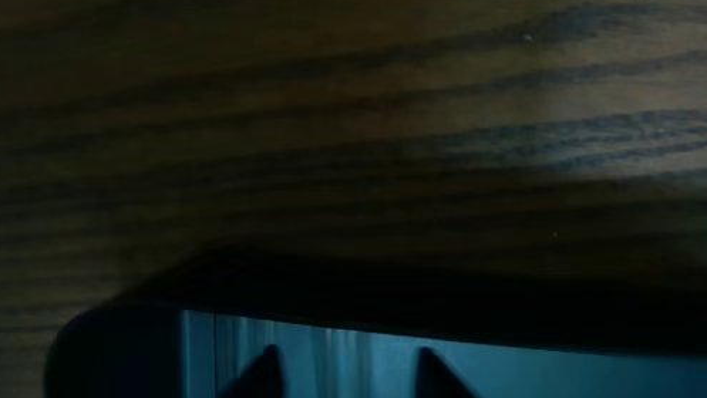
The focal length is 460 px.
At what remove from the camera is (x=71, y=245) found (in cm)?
12.5

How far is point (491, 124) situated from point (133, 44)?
0.09 m

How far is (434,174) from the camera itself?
11.6cm

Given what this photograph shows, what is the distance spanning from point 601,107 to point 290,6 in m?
0.08

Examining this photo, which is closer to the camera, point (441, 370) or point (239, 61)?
point (441, 370)

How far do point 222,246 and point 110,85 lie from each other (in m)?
0.05

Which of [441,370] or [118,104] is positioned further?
[118,104]

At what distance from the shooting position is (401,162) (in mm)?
115

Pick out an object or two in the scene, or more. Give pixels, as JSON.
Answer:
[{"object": "black tray", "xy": [327, 287]}, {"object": "clear test tube", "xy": [337, 378]}]

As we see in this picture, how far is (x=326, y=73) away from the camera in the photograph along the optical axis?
4.34 inches

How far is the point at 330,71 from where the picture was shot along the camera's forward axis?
11.0 centimetres

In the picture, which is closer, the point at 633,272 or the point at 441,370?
the point at 441,370

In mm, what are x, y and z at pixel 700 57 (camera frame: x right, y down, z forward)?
(82, -34, 110)

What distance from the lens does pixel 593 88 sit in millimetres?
111

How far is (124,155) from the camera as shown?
0.384 ft

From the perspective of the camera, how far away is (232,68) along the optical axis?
0.11 meters

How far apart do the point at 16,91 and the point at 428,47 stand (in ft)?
0.34

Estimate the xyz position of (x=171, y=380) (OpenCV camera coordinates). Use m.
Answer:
(-0.053, 0.052, 0.131)
